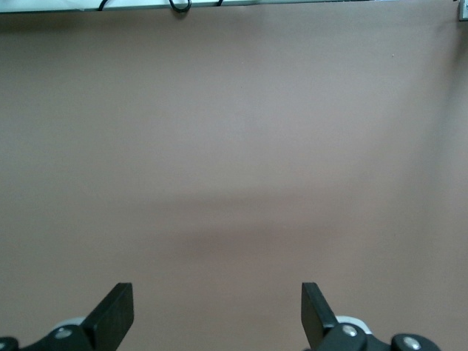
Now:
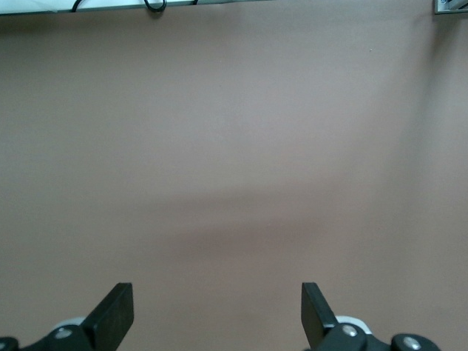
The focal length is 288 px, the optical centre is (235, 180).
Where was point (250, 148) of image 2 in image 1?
[268, 150]
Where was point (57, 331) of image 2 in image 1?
on the gripper
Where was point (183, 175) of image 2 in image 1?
[201, 175]
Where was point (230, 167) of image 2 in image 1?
[248, 168]
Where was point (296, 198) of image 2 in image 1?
[312, 201]
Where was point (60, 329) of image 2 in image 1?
on the gripper
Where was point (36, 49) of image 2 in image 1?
[61, 46]
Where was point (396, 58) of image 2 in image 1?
[418, 64]
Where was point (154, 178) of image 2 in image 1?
[172, 176]
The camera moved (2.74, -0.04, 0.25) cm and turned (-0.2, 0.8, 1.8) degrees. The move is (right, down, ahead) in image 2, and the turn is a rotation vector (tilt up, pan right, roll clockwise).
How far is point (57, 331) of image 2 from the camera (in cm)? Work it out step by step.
In image 1: it moves with the camera, so can't triangulate
Depth by eye ≈ 10.3 cm
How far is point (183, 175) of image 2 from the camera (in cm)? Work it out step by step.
In image 1: (201, 175)
Lens distortion: small
Without the rotation = (201, 175) rotated by (0.2, -0.8, -1.8) degrees = (197, 175)
Parallax in x = 197 − 183 = 14 px
Pixels from centre = 197 − 235 = -38 px
Depth = (focal length × move right − pixels from centre × move ahead) ÷ parallax = (288 × 2.74 − (-38) × 0.25) ÷ 14 = (789.12 − (-9.5)) ÷ 14 = 798.62 ÷ 14 = 57.0 cm
